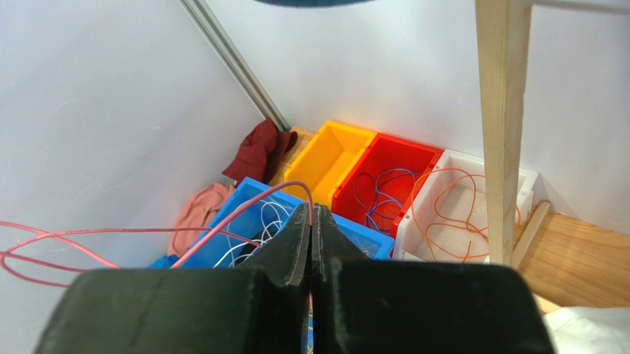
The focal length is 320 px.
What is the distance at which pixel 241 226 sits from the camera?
0.584 m

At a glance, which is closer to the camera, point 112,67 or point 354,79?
point 354,79

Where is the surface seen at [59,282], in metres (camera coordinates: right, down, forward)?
(-0.487, 0.207, 0.607)

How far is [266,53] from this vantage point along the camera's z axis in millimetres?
601

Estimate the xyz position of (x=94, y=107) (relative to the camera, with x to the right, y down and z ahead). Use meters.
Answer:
(-0.384, -0.121, 0.556)

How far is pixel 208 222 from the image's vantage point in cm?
63.7

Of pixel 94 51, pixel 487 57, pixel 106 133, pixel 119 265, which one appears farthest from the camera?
pixel 119 265

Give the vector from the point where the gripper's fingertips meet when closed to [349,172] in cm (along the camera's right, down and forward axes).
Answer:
(6.4, -2.2, 37.3)

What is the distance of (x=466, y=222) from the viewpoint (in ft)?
1.526

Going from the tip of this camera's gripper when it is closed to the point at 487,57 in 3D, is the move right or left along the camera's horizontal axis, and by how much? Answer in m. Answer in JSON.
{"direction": "right", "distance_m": 0.077}

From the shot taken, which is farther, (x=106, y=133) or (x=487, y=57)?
(x=106, y=133)

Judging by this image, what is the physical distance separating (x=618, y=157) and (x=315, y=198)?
1.430ft

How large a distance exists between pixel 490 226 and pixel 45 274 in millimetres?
736

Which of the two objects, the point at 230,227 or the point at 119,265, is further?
the point at 119,265

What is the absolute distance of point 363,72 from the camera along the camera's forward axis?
459mm

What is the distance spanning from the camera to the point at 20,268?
0.560 meters

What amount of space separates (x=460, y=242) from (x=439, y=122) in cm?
17.3

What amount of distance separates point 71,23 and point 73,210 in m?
0.324

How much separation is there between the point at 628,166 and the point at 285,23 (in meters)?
0.457

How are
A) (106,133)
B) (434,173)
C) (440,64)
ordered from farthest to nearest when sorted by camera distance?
(106,133), (434,173), (440,64)

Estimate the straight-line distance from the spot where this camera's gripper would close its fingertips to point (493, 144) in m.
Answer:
0.113

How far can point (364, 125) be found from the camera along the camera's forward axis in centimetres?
56.9

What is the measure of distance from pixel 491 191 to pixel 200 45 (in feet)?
2.027

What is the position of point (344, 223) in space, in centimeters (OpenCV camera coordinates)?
(4.5, 6.4, 42.7)

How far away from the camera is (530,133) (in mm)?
355

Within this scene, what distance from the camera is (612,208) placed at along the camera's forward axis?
36.3cm

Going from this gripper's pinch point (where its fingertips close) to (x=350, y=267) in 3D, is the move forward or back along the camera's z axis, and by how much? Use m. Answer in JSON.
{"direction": "back", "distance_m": 0.115}
